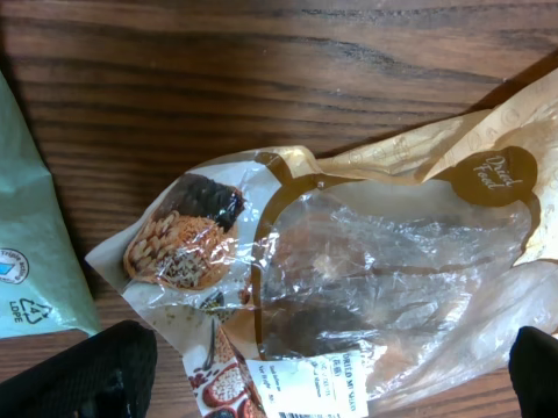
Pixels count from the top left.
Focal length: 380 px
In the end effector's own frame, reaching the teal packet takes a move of 90 mm left, 4 mm up and 18 mm forward.
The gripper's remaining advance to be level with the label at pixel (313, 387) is 16 mm.
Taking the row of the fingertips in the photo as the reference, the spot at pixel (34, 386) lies below it.
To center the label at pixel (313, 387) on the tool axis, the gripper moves 4 mm left and 36 mm down.
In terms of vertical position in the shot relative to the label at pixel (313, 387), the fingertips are further up.
